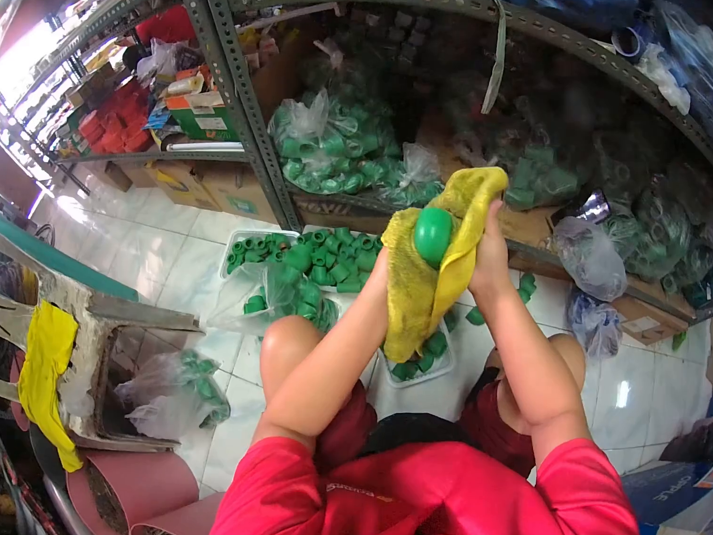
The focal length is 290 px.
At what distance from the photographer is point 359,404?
42.5 cm

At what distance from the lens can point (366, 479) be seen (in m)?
0.284

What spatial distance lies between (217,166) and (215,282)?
15.55 inches

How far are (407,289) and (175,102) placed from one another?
0.742 m

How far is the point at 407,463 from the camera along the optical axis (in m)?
0.288

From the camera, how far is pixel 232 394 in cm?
78.6

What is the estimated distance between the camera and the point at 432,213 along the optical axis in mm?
331

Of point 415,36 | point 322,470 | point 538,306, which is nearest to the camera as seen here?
point 322,470

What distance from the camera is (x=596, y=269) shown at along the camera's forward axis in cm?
49.2

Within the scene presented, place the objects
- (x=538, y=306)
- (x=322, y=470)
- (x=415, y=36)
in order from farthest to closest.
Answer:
1. (x=538, y=306)
2. (x=415, y=36)
3. (x=322, y=470)

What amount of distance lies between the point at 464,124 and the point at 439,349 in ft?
1.995

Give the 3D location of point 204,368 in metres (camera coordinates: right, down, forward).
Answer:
(-0.474, 0.314, 0.781)

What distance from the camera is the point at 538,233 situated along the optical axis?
0.641 metres

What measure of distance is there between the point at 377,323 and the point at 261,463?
206 millimetres

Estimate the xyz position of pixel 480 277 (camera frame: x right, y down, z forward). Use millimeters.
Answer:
(160, 13, 352)

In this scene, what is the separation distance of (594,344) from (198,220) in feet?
4.857

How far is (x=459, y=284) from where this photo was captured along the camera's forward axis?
358 mm

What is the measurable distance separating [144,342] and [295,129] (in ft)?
3.129

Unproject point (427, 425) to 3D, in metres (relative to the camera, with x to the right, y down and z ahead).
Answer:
(0.119, 0.260, 0.419)

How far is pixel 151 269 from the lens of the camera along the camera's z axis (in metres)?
1.013

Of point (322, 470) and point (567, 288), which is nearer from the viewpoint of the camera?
point (322, 470)
